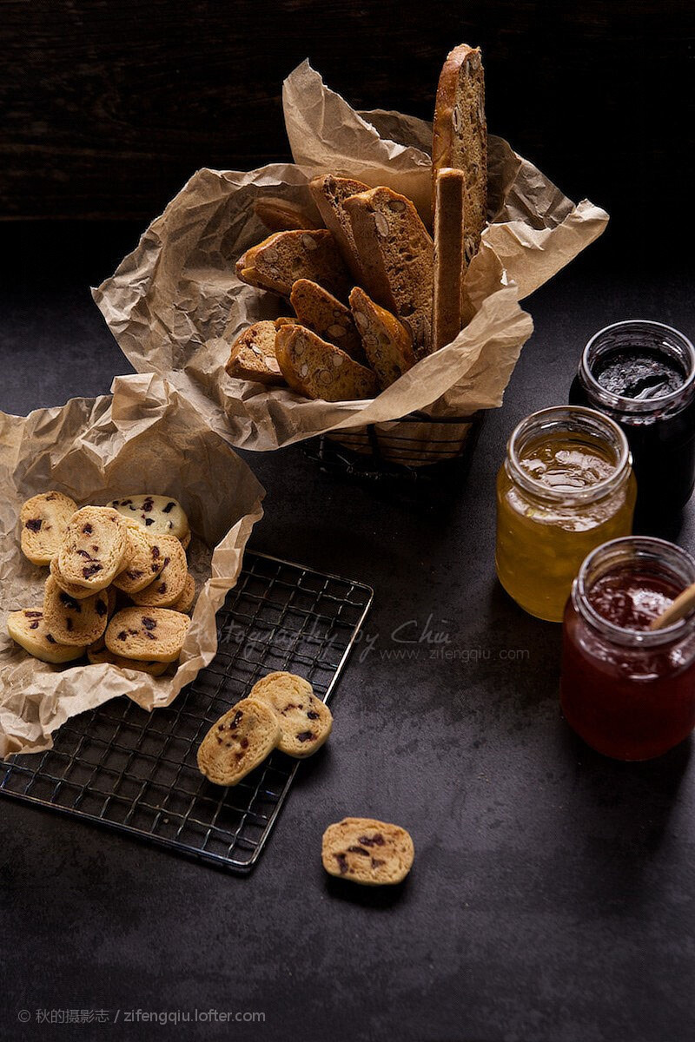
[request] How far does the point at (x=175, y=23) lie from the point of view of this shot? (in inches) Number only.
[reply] 42.5
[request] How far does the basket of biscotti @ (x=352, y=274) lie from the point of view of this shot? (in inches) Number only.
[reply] 40.0
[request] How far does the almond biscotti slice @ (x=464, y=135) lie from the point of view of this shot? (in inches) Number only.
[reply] 38.3
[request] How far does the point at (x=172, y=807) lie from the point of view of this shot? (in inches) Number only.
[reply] 36.3
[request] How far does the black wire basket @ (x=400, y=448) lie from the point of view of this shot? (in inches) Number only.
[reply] 39.0
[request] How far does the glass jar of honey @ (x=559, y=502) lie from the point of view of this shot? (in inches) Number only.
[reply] 34.8
